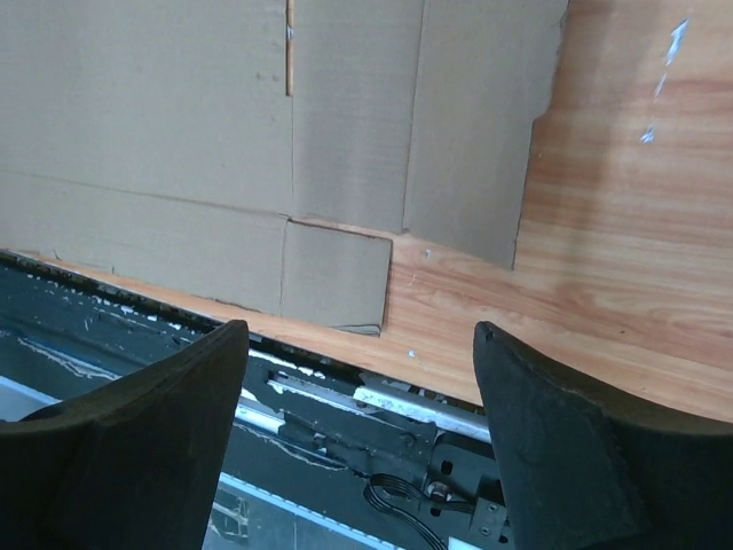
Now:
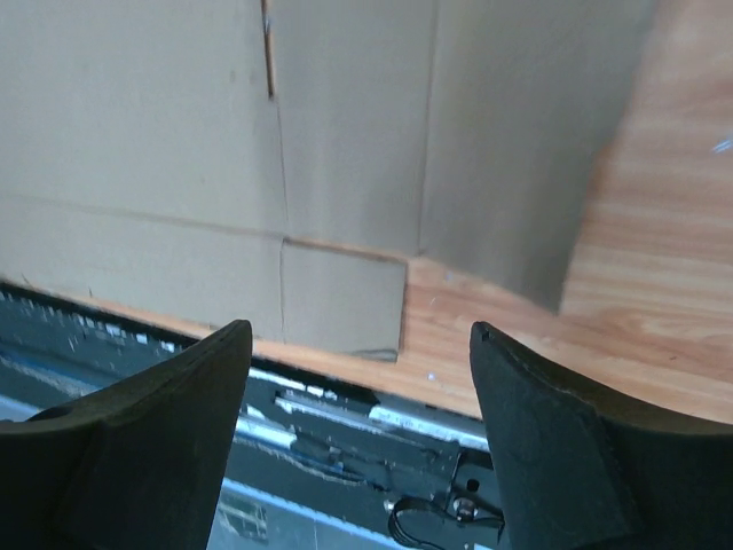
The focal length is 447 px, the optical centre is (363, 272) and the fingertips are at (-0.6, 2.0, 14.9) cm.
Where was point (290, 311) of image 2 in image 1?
[288, 286]
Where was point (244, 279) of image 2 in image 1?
[250, 255]
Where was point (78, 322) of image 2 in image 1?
[96, 303]
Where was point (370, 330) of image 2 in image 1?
[357, 305]
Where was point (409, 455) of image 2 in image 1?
[389, 439]
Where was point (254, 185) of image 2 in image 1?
[267, 169]
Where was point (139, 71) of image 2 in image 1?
[182, 71]
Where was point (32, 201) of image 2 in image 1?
[74, 184]
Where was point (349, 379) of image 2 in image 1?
[337, 359]
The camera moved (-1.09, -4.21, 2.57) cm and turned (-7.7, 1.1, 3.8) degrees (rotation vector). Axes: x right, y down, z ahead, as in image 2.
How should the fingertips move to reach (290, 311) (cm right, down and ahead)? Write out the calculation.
In image 1: (288, 286)
Lens distortion: small
Without the rotation = (288, 286) rotated by (7.7, -1.1, -3.8) degrees = (278, 231)
Disparity in y = 231 - 311 = -80 px
Pixels from centre = 231 - 272 = -41 px
Depth = (focal length * move down - pixels from centre * move ahead) / disparity = (447 * (-4.21) - (-41) * 2.57) / (-80) = (-1881.87 - (-105.37)) / (-80) = -1776.5 / (-80) = 22.2 cm
Right of the camera = (x - centre x) * depth / focal length = (290 - 363) * 22.2 / 447 = -3.6 cm
Down from the camera = (y - centre y) * depth / focal length = (311 - 272) * 22.2 / 447 = 1.9 cm
Offset = (right, down, depth) - fingertips = (-3.6, 1.9, 22.2) - (-0.6, 2.0, 14.9) = (-3.0, -0.1, 7.3) cm
Would closing now pinch that exact spot? no
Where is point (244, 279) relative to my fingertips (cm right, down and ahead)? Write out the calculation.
In image 1: (250, 255)
Lens distortion: small
Without the rotation = (250, 255) rotated by (7.7, -1.1, -3.8) degrees = (236, 202)
Disparity in y = 202 - 279 = -77 px
Pixels from centre = 202 - 272 = -70 px
Depth = (focal length * move down - pixels from centre * move ahead) / disparity = (447 * (-4.21) - (-70) * 2.57) / (-77) = (-1881.87 - (-179.9)) / (-77) = -1701.97 / (-77) = 22.1 cm
Right of the camera = (x - centre x) * depth / focal length = (244 - 363) * 22.1 / 447 = -5.9 cm
Down from the camera = (y - centre y) * depth / focal length = (279 - 272) * 22.1 / 447 = 0.3 cm
Offset = (right, down, depth) - fingertips = (-5.9, 0.3, 22.1) - (-0.6, 2.0, 14.9) = (-5.3, -1.7, 7.2) cm
Would closing now pinch that exact spot? no
